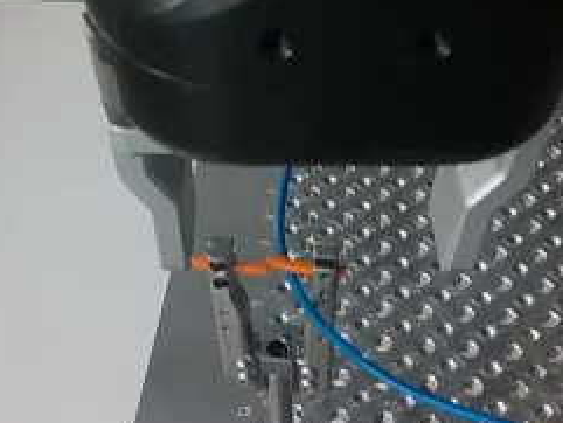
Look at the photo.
Please estimate how far the spot at [73, 342] lies from the spot at [43, 57]. Report lengths in cm. Reply in plain English.
=> I get 83.7 cm.
Please estimate how far the spot at [421, 293] lies from the spot at [50, 183]. Report lengths in cm. Reply in plain English.
=> I get 116.8 cm.
Please estimate how far the spot at [22, 73] lies from the spot at [557, 155]. Report lengths in cm. Reply in plain English.
=> I get 146.3 cm.
Is the spot at [421, 293] in excess of 20 cm from the lens?
=> yes
Which of the spot at [50, 183] and the spot at [557, 155] is the camera farther from? Reply in plain English.
=> Probably the spot at [50, 183].
How far from the camera would you say the spot at [22, 73] is? Report lengths in cm. Reply in plain English.
=> The camera is 164.2 cm from the spot at [22, 73].
